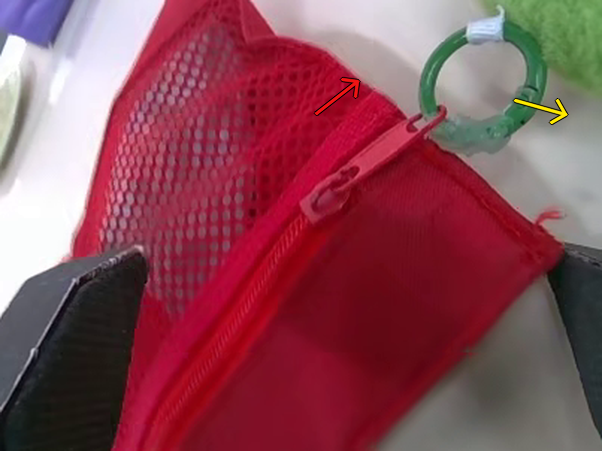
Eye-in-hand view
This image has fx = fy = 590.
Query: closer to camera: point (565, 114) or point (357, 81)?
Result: point (565, 114)
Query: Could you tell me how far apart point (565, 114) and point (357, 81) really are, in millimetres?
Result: 42 millimetres
